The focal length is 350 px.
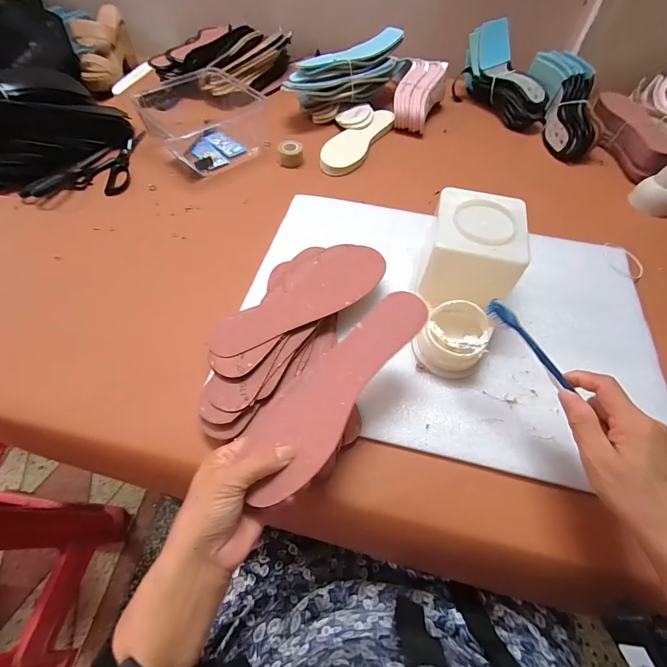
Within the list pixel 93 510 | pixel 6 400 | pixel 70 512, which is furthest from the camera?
pixel 93 510

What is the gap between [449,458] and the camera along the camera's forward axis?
353 millimetres

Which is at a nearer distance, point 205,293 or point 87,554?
point 205,293

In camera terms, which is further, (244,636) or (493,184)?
(493,184)

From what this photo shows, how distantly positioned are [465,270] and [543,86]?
0.62 m

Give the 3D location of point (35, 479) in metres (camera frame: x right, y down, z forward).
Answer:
(-0.930, 0.456, 1.081)

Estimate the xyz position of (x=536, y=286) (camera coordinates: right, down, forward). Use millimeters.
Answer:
(285, -65, 485)

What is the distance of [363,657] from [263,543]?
18.7 centimetres

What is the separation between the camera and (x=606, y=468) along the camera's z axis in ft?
0.87

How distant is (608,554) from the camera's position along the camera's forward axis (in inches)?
12.07

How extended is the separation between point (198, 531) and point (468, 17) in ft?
3.48

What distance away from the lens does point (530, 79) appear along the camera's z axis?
685 mm

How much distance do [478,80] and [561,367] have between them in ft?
2.20

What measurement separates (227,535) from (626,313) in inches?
21.04

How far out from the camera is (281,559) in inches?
17.33

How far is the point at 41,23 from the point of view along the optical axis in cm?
85.3

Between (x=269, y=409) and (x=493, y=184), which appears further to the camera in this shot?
(x=493, y=184)

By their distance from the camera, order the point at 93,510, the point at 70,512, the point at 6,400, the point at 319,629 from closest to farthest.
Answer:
the point at 319,629
the point at 6,400
the point at 70,512
the point at 93,510

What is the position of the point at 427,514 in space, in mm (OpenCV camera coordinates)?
(96, 186, 355)

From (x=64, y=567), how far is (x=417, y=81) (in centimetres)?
133.6

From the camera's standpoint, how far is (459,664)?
305 mm

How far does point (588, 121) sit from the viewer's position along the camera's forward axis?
24.77 inches

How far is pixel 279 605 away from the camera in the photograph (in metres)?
0.38
